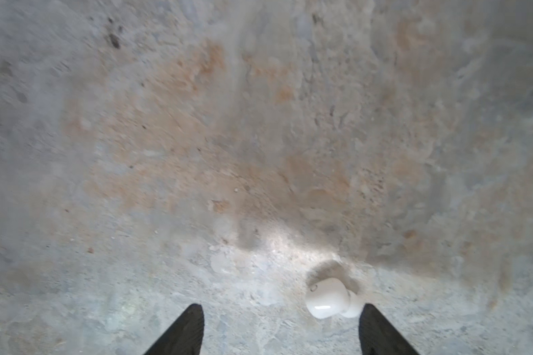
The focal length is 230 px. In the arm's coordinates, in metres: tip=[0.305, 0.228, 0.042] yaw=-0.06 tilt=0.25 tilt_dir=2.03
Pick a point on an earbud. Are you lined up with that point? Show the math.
Earbud: pixel (328, 301)
Where the gripper would land: (286, 271)
Error right in the picture: about 0.023 m
Error up in the picture: about -0.013 m
Picture right, in the arm's axes = (cos(yaw), sin(yaw)) = (cos(-0.06), sin(-0.06)) = (0.998, -0.060)
Picture up, in the arm's axes = (-sin(yaw), cos(yaw)) = (0.060, 0.998)
Move = error right * picture right + error up * picture up = 0.023 * (0.998, -0.060) + (-0.013) * (0.060, 0.998) = (0.022, -0.014) m
Goal = tip + move = (0.305, 0.228) + (0.022, -0.014) = (0.327, 0.214) m
Distance to move = sqrt(0.022^2 + (-0.014)^2) = 0.026 m
Lined up (within 0.02 m)? 0.026 >= 0.02, so no
